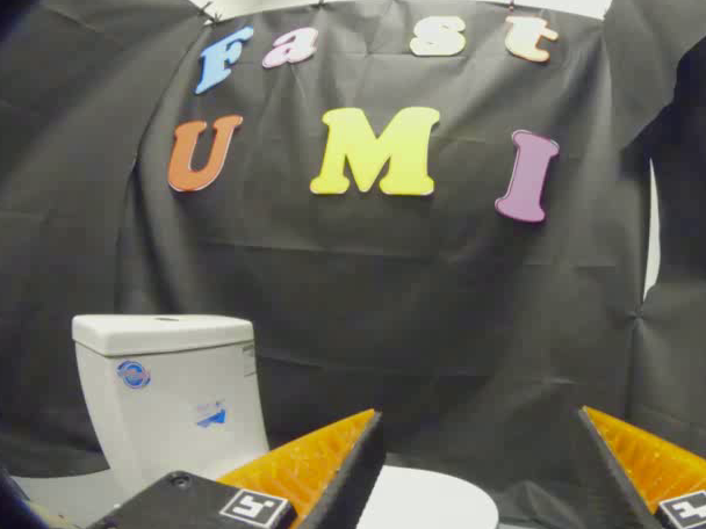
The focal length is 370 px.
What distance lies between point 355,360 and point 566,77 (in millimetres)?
1277

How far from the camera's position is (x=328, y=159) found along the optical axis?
3.893 feet

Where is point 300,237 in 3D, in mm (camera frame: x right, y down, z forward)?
(-178, -100, 1228)

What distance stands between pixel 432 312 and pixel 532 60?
1029mm

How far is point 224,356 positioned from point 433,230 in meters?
0.724

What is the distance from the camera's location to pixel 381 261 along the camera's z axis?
1153mm

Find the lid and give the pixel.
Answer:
(425,526)

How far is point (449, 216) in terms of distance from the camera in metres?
1.075

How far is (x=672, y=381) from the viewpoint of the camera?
51.5 centimetres

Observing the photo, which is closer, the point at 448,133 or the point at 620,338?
the point at 620,338

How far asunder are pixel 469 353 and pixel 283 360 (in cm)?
63.1

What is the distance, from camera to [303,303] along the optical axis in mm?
1229

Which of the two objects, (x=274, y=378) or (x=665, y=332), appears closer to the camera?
(x=665, y=332)

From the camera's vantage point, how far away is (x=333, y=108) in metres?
1.194

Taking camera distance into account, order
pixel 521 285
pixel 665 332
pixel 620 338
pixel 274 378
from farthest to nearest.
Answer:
pixel 274 378
pixel 521 285
pixel 620 338
pixel 665 332

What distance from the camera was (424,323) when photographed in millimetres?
1120

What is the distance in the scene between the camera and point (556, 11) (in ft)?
3.094

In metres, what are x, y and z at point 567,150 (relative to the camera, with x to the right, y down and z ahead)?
(0.616, -0.410, 0.943)
